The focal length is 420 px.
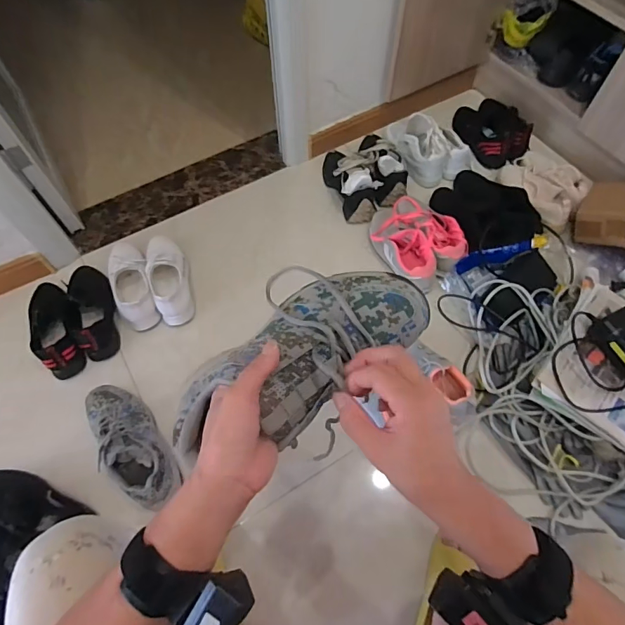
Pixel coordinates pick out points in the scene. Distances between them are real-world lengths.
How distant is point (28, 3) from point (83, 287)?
1.668 m

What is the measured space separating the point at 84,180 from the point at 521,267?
1.263m

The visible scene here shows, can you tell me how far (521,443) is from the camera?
0.791 m

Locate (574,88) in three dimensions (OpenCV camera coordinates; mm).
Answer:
(720, -615, 1164)

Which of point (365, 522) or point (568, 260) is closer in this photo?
point (365, 522)

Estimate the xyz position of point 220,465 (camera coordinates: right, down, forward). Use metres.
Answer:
(-0.069, 0.115, 0.318)

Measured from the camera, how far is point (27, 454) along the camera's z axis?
0.899 m

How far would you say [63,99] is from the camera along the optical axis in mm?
1457

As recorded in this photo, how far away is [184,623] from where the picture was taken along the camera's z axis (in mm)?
302

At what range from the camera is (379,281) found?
386 millimetres

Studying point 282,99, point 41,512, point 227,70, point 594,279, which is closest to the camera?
point 41,512

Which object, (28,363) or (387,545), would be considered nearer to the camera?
(387,545)

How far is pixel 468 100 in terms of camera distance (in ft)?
4.424

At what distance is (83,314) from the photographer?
0.991 metres

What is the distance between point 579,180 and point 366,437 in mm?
1106

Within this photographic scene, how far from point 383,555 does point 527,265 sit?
71.4 cm

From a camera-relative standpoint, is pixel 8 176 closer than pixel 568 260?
Yes

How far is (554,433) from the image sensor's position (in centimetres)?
82.0

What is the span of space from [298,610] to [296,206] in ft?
3.077

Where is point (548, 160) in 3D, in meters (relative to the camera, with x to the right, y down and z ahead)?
(0.629, -0.406, 1.129)

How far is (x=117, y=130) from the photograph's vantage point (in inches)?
54.11

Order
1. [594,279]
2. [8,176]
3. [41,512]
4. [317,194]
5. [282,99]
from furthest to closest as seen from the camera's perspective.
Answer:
[317,194] > [282,99] > [594,279] > [8,176] > [41,512]

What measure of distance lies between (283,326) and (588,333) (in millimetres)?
701
